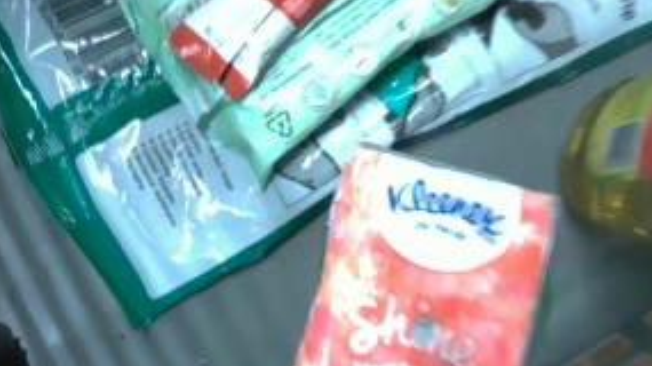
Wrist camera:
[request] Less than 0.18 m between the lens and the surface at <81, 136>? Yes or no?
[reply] No.
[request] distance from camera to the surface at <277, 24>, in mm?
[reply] It's 250 mm away.
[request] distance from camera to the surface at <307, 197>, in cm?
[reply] Estimated at 27.4 cm.
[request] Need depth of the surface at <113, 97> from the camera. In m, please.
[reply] 0.281 m, roughly.
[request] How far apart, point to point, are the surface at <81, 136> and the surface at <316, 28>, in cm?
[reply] It's about 9.5 cm.
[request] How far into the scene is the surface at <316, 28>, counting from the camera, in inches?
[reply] I'd estimate 10.1 in.
